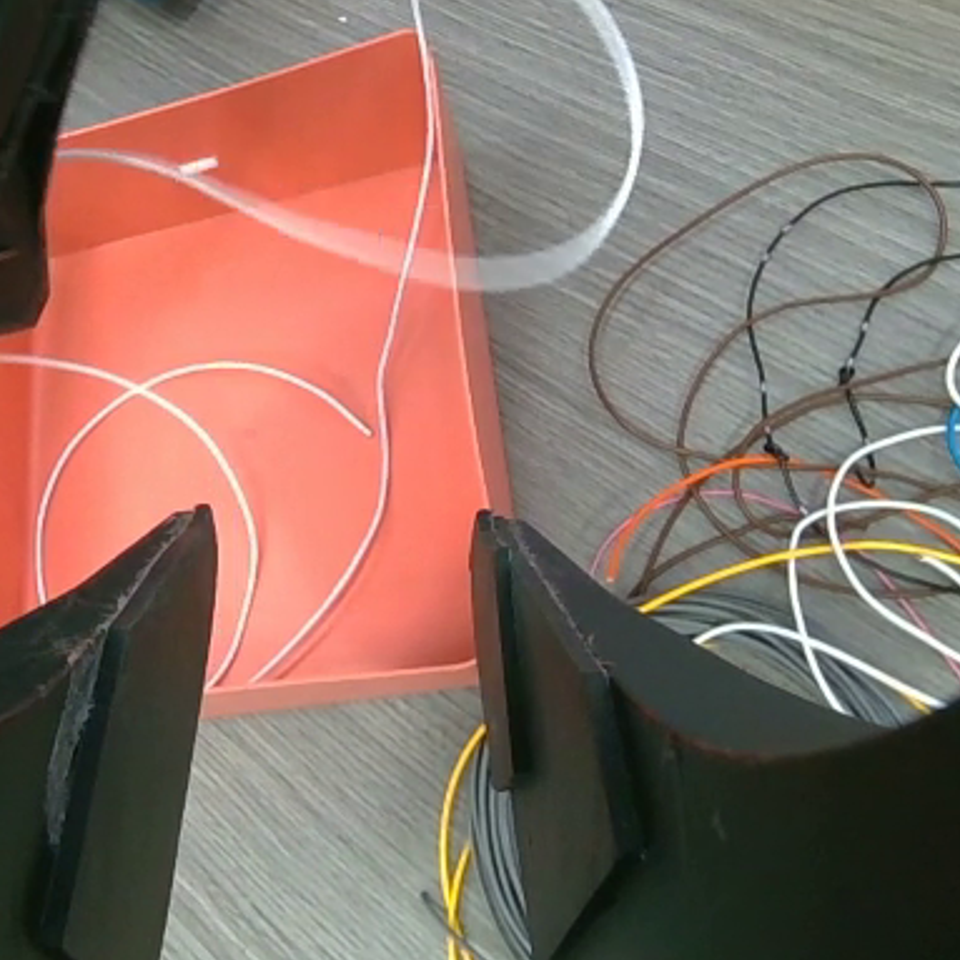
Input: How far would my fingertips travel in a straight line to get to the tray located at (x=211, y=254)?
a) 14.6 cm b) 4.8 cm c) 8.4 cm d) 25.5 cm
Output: d) 25.5 cm
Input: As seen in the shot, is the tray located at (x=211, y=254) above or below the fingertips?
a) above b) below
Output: a) above
